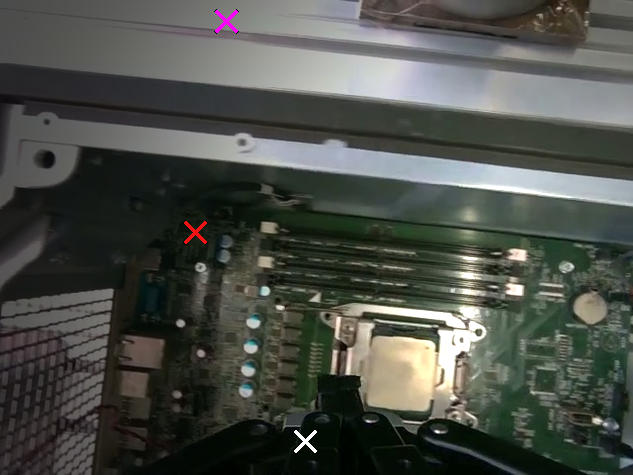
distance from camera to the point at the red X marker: 24.6 centimeters
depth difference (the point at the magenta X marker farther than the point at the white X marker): 17.7 centimeters
